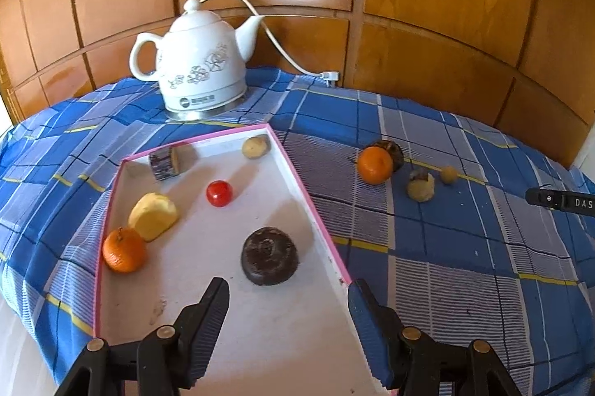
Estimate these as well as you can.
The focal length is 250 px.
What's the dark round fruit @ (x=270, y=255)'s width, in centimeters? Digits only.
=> 4.2
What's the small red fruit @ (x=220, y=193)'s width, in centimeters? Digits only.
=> 2.7
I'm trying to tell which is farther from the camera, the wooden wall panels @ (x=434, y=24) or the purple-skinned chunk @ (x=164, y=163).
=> wooden wall panels
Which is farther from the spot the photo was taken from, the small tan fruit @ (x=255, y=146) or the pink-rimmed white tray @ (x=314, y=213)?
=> small tan fruit
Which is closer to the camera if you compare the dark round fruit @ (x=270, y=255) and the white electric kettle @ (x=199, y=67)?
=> dark round fruit
